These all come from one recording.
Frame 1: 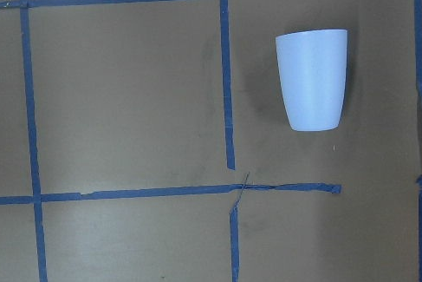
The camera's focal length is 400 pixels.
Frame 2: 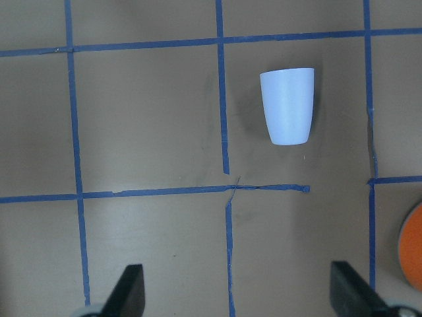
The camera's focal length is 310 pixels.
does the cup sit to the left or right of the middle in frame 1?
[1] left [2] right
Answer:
[2] right
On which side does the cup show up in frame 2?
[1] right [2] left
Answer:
[1] right
